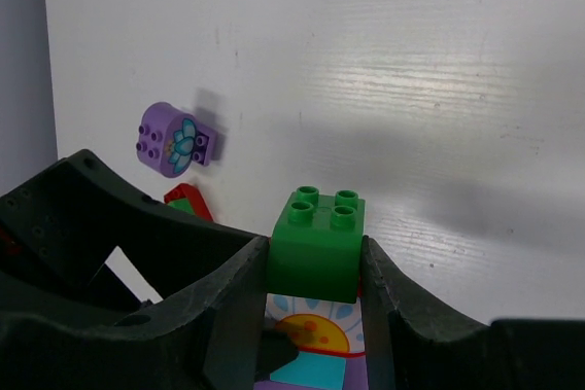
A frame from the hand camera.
If a zoomed-in crop is centered on the green brick @ 318,228 and I want it on the purple brick @ 172,141 instead, which way do I slide the crop, left or right? Return JSON. -> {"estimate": "left"}
From the camera's view, which of the two is not the leftmost: the purple brick @ 172,141 or the green brick @ 318,228? Return JSON. -> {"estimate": "the green brick"}
In standard image coordinates, where y grows downward, which of the green brick @ 318,228 or the purple brick @ 172,141 has the larger y value? Return JSON. -> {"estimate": "the green brick"}
Starting at the camera, which would the arm touch after the longer straight move, the green brick @ 318,228 or the purple brick @ 172,141? Return JSON. -> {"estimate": "the purple brick"}
